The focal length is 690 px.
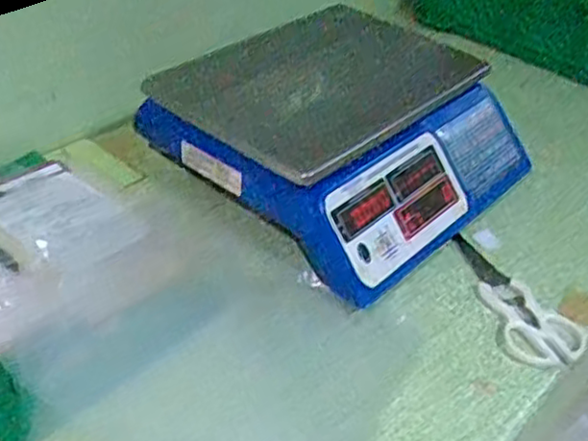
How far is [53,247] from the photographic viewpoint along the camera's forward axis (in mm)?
627

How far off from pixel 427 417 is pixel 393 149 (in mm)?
266

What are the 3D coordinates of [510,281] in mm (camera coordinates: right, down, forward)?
(214, 61, 677)

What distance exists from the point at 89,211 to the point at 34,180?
0.257ft

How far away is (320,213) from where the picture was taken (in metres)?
0.621

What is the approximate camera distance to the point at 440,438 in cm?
53.7

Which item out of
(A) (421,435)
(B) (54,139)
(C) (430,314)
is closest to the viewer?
(A) (421,435)

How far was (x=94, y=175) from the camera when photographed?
746 mm

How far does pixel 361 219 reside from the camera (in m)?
0.635

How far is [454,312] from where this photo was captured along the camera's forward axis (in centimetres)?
64.2

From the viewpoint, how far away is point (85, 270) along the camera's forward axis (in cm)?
61.8

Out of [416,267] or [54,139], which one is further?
[54,139]

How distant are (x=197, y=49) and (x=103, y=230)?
0.332m

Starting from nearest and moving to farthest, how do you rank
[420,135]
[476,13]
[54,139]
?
[420,135]
[54,139]
[476,13]

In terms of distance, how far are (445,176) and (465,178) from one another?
0.036 m

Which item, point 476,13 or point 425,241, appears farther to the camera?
point 476,13

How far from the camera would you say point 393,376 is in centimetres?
58.3

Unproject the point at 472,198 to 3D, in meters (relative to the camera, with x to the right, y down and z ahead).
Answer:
(0.190, -0.023, 0.730)

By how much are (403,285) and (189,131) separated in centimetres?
25.8

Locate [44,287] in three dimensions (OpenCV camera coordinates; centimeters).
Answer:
(-21.3, 5.8, 58.9)

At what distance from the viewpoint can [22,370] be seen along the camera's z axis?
1.762 ft

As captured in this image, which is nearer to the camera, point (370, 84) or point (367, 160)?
point (367, 160)

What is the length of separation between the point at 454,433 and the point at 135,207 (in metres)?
0.381
